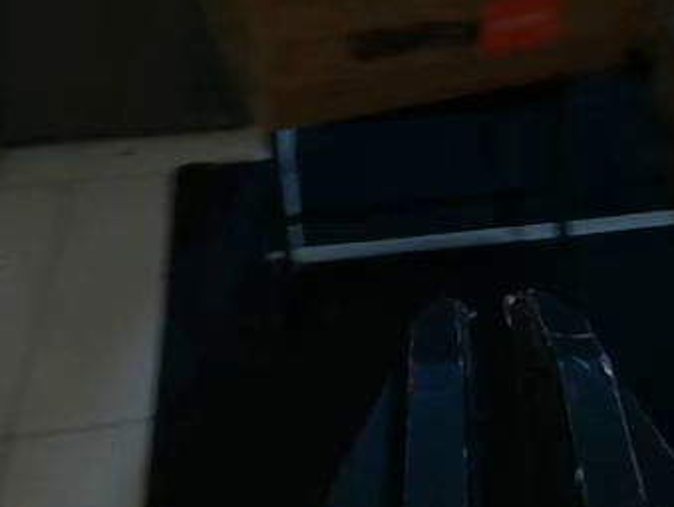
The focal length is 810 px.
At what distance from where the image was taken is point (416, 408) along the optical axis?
3.20 inches

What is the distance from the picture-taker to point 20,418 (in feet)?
3.710

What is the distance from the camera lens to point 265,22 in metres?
0.767

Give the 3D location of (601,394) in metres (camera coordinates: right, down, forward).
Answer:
(0.026, 0.014, 0.078)

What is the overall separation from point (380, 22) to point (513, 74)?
180 mm

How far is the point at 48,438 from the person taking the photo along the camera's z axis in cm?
110.0

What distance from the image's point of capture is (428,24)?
2.644 ft

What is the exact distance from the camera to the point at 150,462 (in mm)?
1049

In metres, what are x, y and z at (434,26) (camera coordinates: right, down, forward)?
(0.099, -0.231, 0.809)

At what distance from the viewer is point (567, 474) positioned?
69 mm

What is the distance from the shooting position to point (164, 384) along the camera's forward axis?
3.722 ft

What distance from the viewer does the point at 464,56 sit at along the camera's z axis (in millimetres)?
844

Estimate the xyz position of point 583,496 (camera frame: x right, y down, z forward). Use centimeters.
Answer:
(2.1, 2.0, 6.7)
